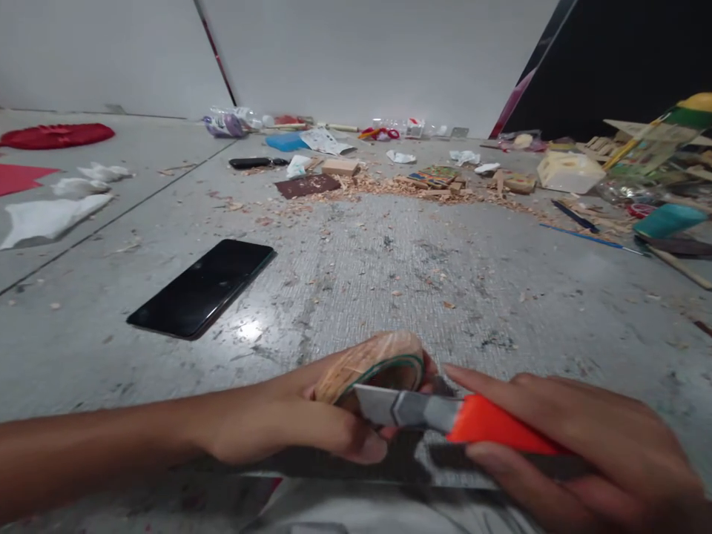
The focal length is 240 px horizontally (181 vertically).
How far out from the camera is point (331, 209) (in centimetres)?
42.7

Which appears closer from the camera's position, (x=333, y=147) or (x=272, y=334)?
(x=272, y=334)

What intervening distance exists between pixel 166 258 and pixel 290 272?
0.548ft

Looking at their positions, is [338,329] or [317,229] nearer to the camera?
[338,329]

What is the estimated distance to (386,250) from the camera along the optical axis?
35.0cm

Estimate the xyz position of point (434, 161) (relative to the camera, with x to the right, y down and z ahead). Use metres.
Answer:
(0.206, -0.371, 0.612)

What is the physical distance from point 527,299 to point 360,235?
254 mm

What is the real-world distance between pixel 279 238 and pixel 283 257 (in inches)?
2.05

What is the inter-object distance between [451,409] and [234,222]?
1.343 ft

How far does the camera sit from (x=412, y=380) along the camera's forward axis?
170mm

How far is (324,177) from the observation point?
0.510 m

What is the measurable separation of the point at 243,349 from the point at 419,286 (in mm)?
212

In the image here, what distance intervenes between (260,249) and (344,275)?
0.123 metres

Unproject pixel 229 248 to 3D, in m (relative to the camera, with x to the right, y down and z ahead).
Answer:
(-0.167, -0.033, 0.326)

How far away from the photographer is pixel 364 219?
1.337ft

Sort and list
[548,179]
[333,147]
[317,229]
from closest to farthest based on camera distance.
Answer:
[317,229]
[548,179]
[333,147]

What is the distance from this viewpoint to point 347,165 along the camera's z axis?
53.8 centimetres

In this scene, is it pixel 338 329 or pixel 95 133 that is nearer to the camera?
pixel 338 329

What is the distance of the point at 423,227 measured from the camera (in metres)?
0.394

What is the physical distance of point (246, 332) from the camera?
254 millimetres

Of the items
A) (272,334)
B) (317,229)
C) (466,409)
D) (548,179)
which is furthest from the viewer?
(548,179)

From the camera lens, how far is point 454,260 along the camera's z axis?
1.108 ft

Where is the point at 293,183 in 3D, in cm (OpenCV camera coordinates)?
(-12.5, -22.6, 49.0)
